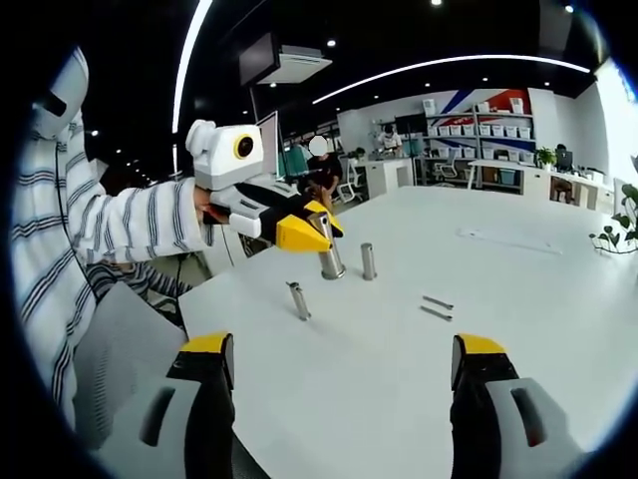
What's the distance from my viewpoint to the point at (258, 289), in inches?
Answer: approx. 15.9 inches
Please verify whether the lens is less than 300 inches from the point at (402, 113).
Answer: yes
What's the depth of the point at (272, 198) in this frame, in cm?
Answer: approx. 22.3 centimeters
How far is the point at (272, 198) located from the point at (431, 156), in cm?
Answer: approx. 536.8 centimeters
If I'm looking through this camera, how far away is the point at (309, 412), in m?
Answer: approx. 0.166 meters
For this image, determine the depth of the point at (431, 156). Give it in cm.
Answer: approx. 448.1 centimeters
